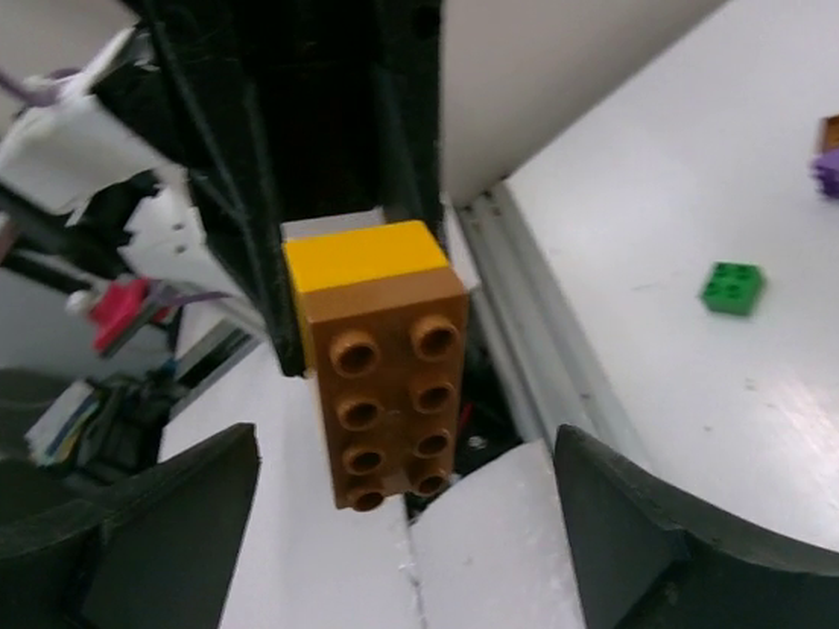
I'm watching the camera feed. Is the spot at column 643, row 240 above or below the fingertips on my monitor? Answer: above
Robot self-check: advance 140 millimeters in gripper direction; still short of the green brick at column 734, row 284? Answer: yes
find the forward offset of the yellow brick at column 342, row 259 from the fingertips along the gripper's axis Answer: 14 millimeters
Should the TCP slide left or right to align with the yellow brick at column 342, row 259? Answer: left
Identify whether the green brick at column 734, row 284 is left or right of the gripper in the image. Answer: right
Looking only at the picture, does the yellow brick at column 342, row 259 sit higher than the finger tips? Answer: yes
